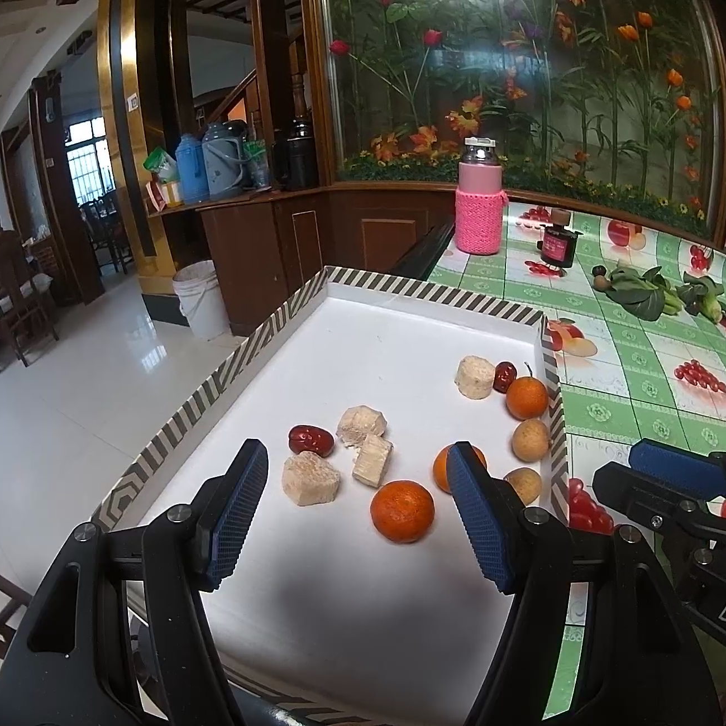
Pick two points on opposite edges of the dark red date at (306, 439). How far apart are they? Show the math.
True size ≈ 2.7 cm
Endpoints: (288, 437), (333, 443)
Size in pixels = sqrt((333 - 288)^2 + (443 - 437)^2) = 45 px
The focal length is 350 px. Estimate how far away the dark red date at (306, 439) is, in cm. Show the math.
Distance = focal length * true size / size in pixels = 350 * 2.7 / 45 = 21.0 cm
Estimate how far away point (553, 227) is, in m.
0.455
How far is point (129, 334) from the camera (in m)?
1.962
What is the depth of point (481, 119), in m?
0.998
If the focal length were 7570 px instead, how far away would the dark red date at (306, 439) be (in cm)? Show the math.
Distance = focal length * true size / size in pixels = 7570 * 2.7 / 45 = 454.2 cm
